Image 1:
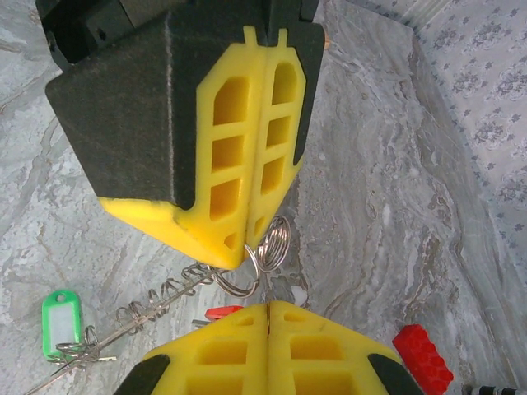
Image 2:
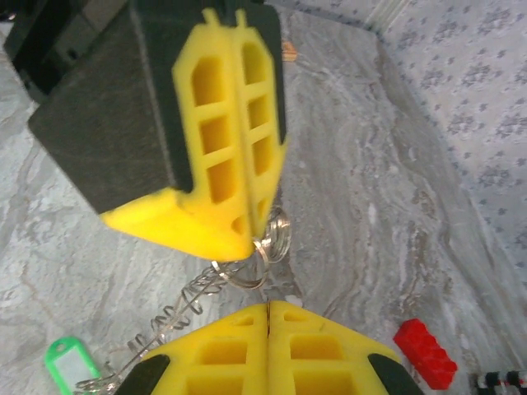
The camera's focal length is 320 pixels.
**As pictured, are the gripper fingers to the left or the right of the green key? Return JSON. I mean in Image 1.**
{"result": "right"}

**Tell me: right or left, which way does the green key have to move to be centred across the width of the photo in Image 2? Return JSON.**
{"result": "right"}

